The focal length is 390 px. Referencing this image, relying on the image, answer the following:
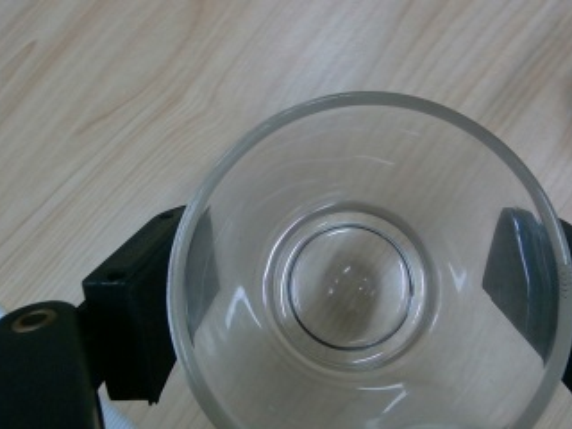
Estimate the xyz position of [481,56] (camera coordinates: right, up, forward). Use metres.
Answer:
(0.098, 0.079, 0.187)

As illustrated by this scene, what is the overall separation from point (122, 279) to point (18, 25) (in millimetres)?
230

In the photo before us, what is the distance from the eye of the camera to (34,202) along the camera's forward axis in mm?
204

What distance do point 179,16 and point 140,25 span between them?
2.2 cm

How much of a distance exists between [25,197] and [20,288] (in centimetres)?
4.5

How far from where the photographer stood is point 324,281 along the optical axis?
16.1cm

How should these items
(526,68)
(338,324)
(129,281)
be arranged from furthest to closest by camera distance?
1. (526,68)
2. (338,324)
3. (129,281)

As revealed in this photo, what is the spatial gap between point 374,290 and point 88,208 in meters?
0.145

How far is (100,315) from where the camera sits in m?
0.071

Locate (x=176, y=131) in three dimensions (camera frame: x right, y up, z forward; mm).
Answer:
(-55, 42, 201)

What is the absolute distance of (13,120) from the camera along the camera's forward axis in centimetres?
21.6

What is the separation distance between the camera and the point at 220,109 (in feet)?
0.657

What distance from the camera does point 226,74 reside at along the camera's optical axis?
20.4 centimetres

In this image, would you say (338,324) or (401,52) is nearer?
(338,324)

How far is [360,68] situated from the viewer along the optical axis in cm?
19.4

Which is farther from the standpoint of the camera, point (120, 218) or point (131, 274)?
point (120, 218)

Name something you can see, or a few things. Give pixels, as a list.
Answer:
- empty clear glass [367,277]

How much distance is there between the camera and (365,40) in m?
0.197
